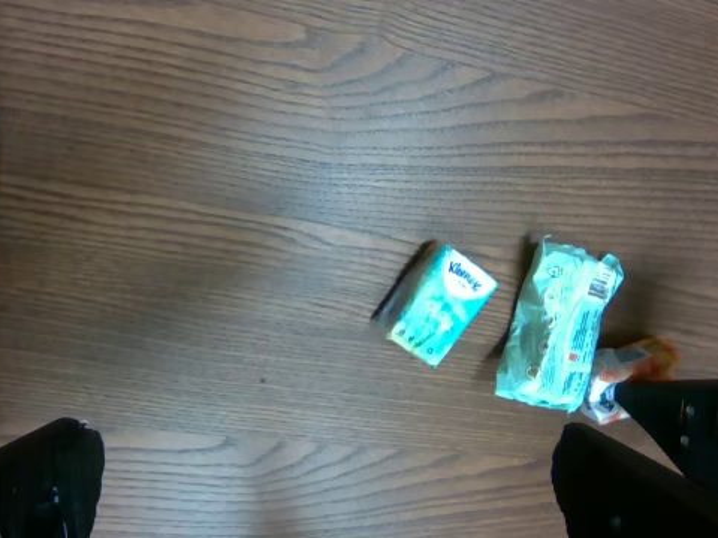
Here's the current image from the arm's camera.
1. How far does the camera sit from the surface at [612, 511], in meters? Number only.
0.080
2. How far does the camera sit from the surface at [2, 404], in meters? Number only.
0.302
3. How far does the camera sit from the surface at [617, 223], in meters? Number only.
0.385
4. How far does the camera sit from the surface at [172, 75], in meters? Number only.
0.292
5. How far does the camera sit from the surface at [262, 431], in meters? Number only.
0.348
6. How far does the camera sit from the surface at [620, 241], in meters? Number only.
0.389
